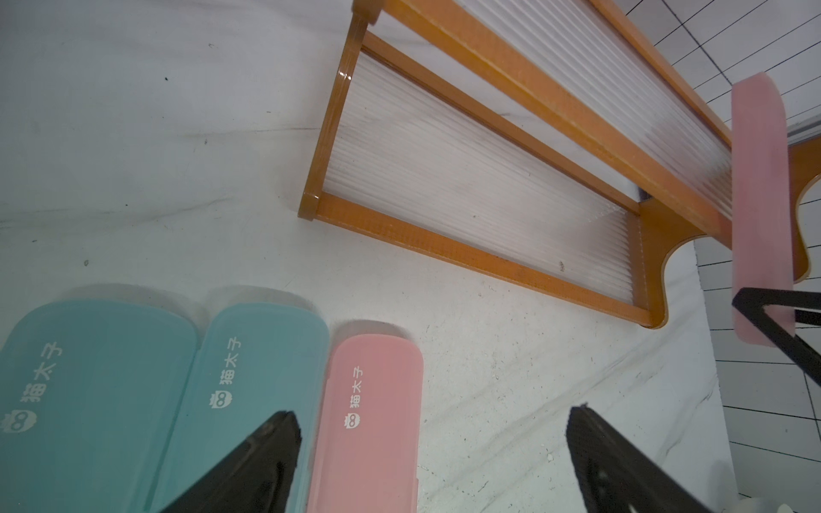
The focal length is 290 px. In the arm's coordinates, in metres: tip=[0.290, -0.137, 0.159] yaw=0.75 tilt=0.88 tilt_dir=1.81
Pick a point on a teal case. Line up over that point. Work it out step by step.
Teal case: at (124, 408)
Going straight down, the gripper lands at: (328, 378)
Error right in the image ≈ -0.104 m
Error up in the image ≈ -0.007 m
Image right, in the arm's axes = (cos(yaw), sin(yaw)) = (cos(0.75), sin(0.75)) = (0.732, 0.682)
Image up, in the arm's axes = (-sin(yaw), cos(yaw)) = (-0.682, 0.732)
Move = error right * image right + error up * image up = -0.104 * (0.732, 0.682) + (-0.007) * (-0.682, 0.732) = (-0.071, -0.076) m
Goal = tip + move = (0.290, -0.137) + (-0.071, -0.076) = (0.219, -0.213) m
Length of the move = sqrt((-0.071)^2 + (-0.076)^2) = 0.104 m
Lined up already (within 0.02 m)? 0.104 >= 0.02, so no
